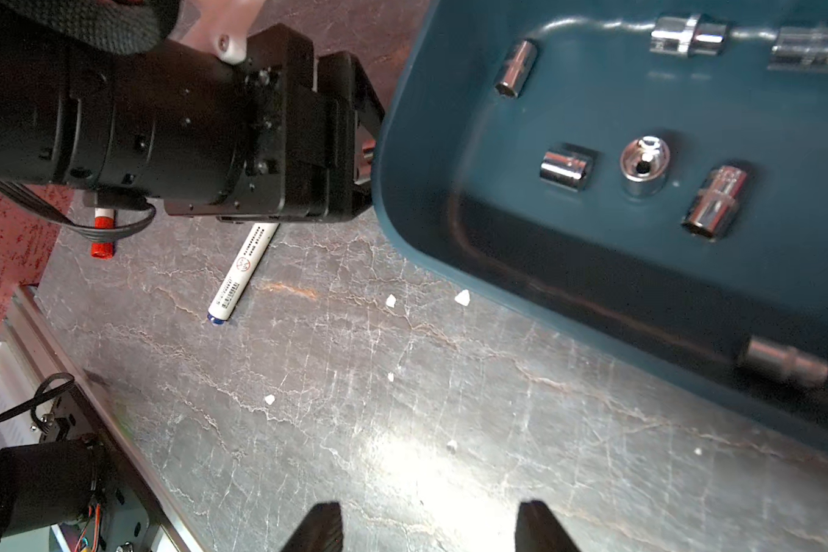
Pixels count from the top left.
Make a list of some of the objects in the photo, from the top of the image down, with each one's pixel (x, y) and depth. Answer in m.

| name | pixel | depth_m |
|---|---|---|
| silver metal socket | [692, 35] | 0.189 |
| silver metal socket | [520, 60] | 0.230 |
| silver metal socket | [644, 162] | 0.189 |
| silver metal socket | [566, 165] | 0.209 |
| silver metal socket | [714, 207] | 0.175 |
| white marker | [254, 246] | 0.310 |

